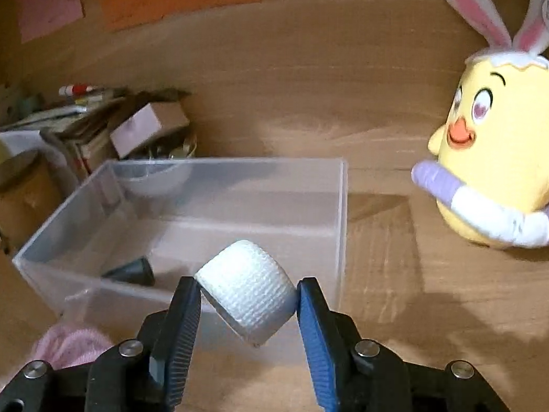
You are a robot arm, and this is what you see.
1. Quick check: is the white roll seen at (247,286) narrow enough for fingers that open to 1 cm?
A. Yes
B. No
B.
2. How far should the white roll seen at (247,286) move left/right, up/down and forward/back, in the camera's frame, to reach where the yellow chick plush seen at (503,144) is?
A. right: 19.1 cm, down: 7.2 cm, forward: 7.9 cm
B. right: 19.1 cm, up: 7.2 cm, forward: 7.9 cm
C. left: 19.1 cm, down: 7.2 cm, forward: 7.9 cm
D. left: 19.1 cm, up: 7.2 cm, forward: 7.9 cm
B.
